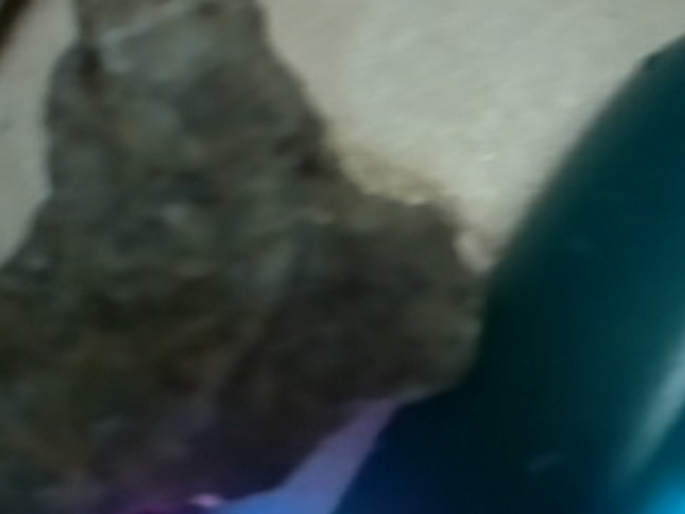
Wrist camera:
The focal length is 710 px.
Prompt: Let me check the distance from the point at (664, 222) to the plastic pickle near (636, 399).
Response: 1.4 centimetres.

Prompt: How far is the point at (553, 485) from where the picture was taken?
Response: 5.0 centimetres.

Prompt: depth from camera for the plastic pickle near (636, 399)
Response: 4.9 centimetres.

